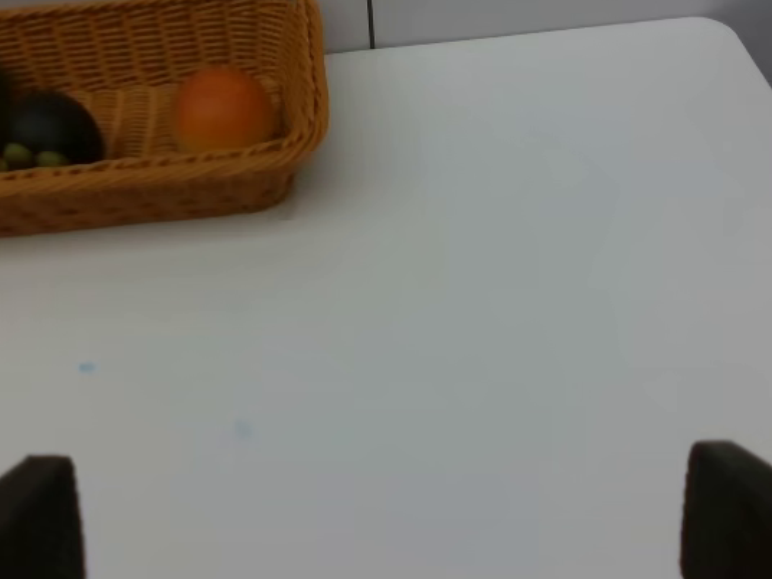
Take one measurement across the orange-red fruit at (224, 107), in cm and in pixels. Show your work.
True size ≈ 6.2 cm
Opposite edges: (174, 113), (270, 102)
Size in the image = √((270 - 174)² + (113 - 102)²) = 97 px
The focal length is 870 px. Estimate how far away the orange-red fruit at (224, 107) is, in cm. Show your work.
Depth = focal length × true size / size in the image = 870 × 6.2 / 97 = 55.6 cm
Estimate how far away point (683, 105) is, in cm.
60.1
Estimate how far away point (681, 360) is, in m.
0.451
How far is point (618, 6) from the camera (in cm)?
66.5
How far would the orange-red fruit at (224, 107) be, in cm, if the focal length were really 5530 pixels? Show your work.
Depth = focal length × true size / size in the image = 5530 × 6.2 / 97 = 353.5 cm
